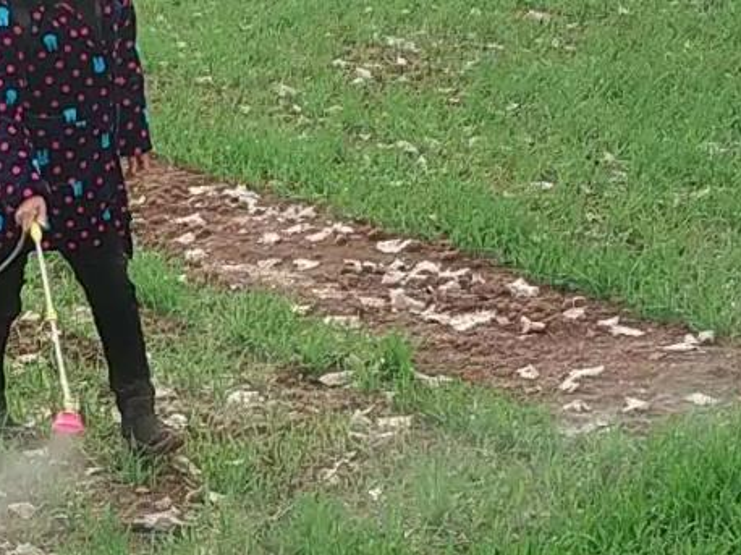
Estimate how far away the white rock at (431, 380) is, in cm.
525.2
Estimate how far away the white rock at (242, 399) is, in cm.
518.4
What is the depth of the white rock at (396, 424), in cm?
494.1
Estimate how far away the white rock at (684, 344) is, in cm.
545.9
